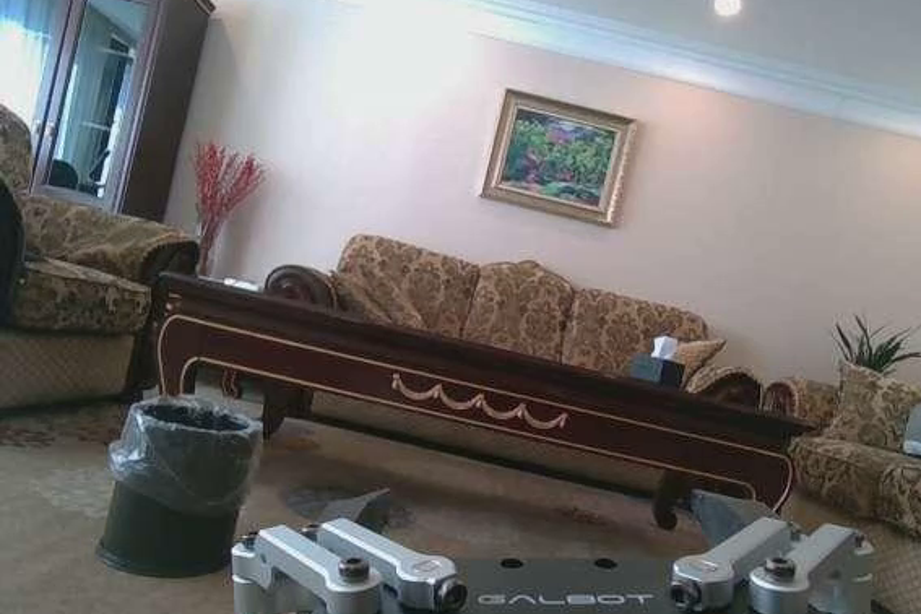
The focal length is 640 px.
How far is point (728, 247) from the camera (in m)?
3.784
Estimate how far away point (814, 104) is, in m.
3.772
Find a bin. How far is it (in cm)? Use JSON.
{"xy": [176, 483], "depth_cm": 107.8}
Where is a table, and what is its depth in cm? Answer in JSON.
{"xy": [455, 377], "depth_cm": 163.1}
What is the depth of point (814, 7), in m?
3.151
